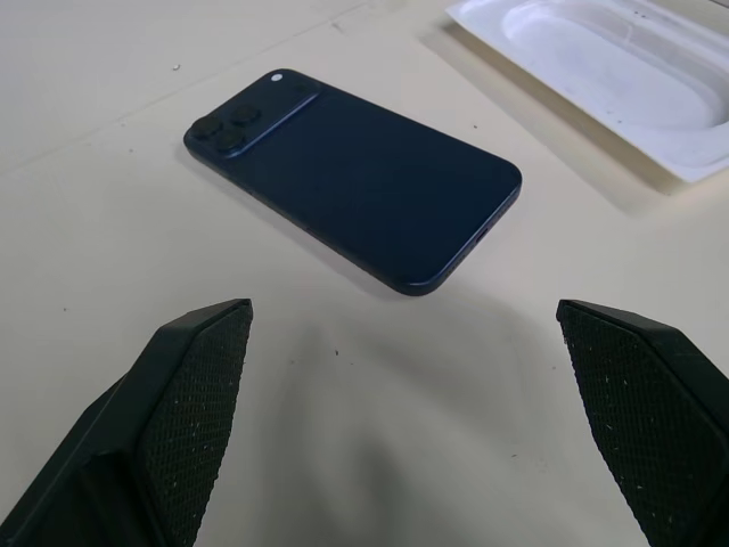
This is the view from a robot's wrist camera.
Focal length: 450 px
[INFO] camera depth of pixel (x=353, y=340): 6 inches.
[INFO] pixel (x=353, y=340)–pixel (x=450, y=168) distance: 3 inches.
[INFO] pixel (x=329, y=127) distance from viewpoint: 8 inches.
